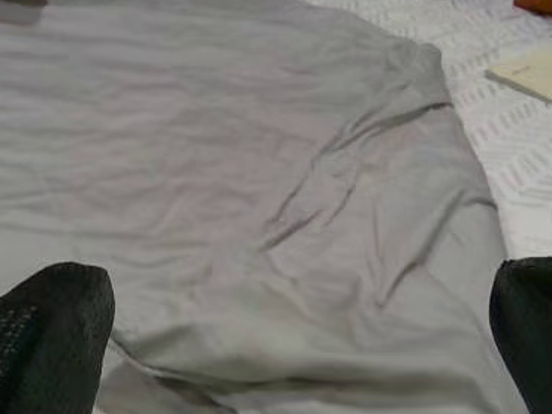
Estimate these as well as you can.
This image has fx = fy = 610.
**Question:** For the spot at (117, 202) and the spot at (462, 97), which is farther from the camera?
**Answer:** The spot at (462, 97)

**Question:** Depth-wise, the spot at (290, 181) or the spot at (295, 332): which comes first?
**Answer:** The spot at (295, 332)

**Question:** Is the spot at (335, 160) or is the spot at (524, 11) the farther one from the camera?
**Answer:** The spot at (524, 11)

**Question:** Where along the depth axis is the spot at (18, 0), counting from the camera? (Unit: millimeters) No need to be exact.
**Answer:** 946 mm

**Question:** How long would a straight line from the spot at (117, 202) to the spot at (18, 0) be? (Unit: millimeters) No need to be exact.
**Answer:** 546 mm

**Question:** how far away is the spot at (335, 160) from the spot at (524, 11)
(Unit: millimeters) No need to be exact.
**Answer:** 604 mm

